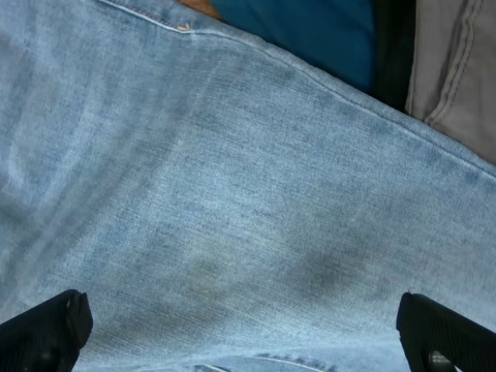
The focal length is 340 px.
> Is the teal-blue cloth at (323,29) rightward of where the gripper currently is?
yes
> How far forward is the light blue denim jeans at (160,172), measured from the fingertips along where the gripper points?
Something like 12.4 cm.
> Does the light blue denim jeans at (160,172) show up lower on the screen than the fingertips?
No.
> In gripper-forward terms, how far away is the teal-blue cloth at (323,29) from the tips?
14.8 cm in the pointing direction.
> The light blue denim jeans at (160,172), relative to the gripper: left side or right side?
Confirmed: left.
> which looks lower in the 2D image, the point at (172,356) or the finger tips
The point at (172,356) is lower in the 2D image.
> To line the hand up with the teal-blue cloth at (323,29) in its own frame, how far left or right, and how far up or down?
Move 4.7 cm to the right and 7.3 cm up.
